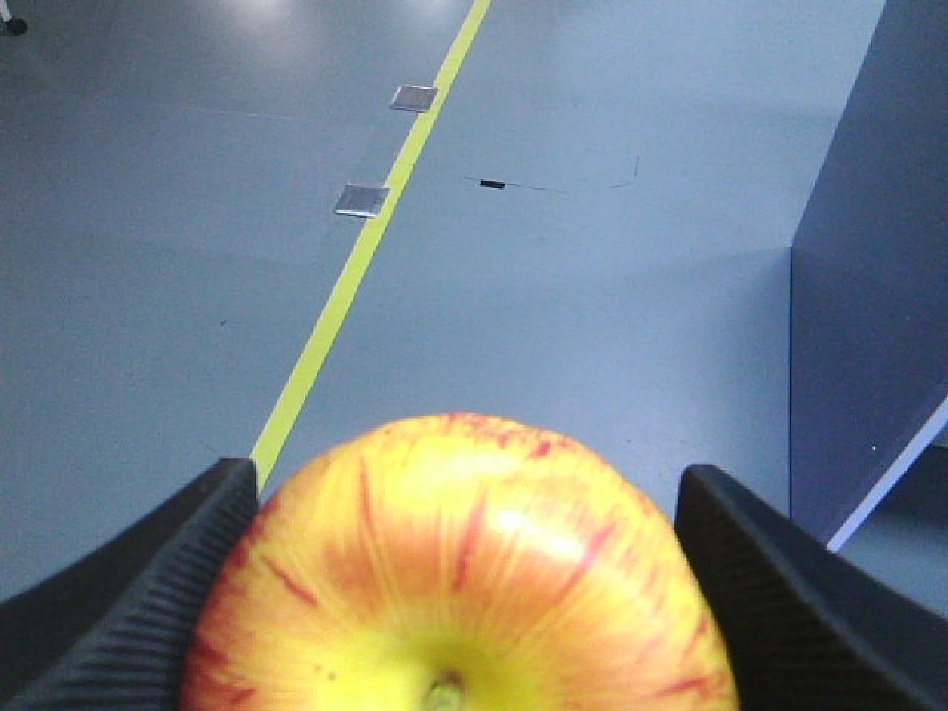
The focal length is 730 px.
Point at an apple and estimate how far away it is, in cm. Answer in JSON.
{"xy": [455, 562], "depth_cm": 9.4}
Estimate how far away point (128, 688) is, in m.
0.08
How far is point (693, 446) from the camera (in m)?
1.37
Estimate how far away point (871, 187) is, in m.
1.11
